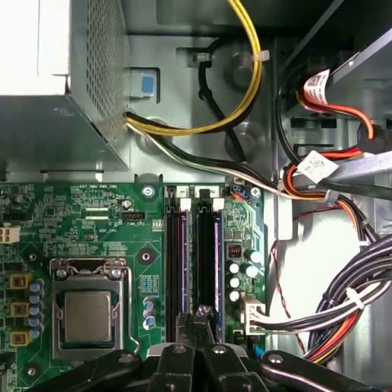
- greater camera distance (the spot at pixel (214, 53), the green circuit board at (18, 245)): the spot at pixel (214, 53)
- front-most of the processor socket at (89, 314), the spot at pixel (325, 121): the processor socket at (89, 314)
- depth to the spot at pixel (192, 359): 0.097 meters
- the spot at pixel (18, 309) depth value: 0.197 meters
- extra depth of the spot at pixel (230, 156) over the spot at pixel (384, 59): 0.087 meters
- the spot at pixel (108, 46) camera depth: 0.135 meters
